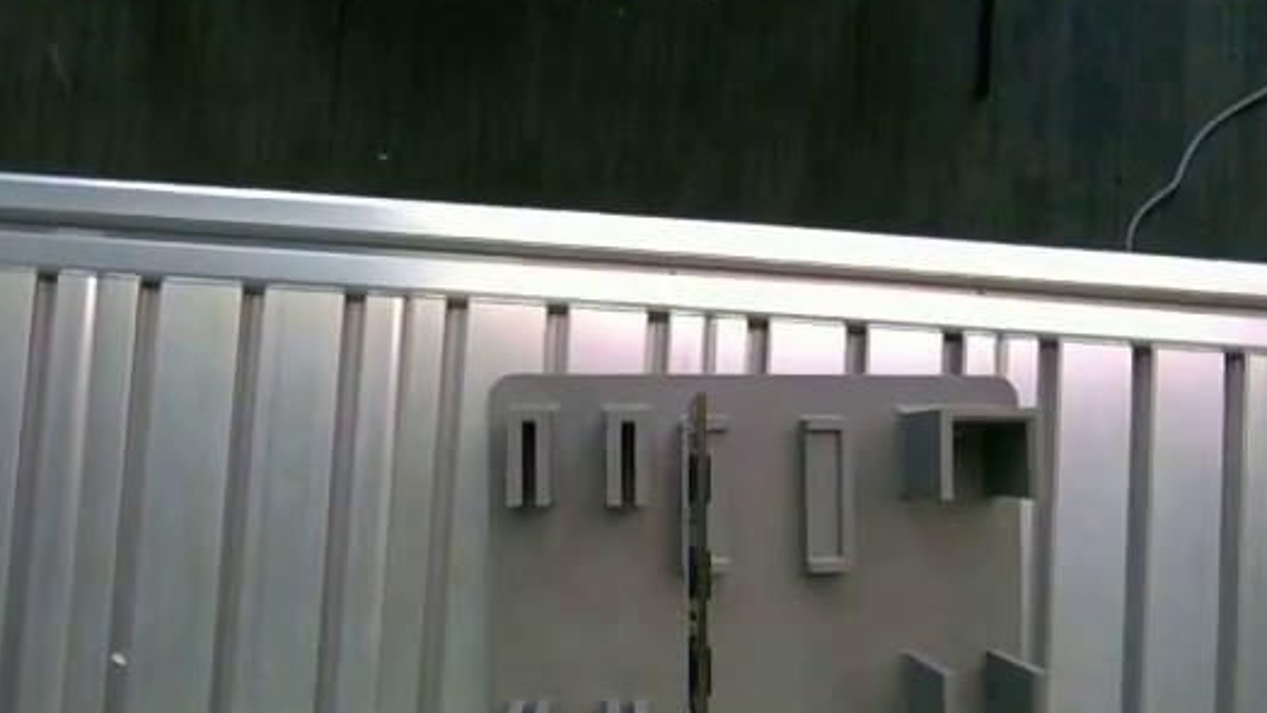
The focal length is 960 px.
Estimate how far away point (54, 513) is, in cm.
36.1
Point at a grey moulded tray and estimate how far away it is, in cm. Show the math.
Position in the image: (866, 489)
Edge pixels: (489, 628), (1019, 628)
Size in pixels = 1019 - 489 = 530 px
Actual size ≈ 20.5 cm
Depth = focal length × actual size / size in pixels = 960 × 20.5 / 530 = 37.1 cm
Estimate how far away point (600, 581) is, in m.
0.36
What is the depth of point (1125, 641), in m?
0.38
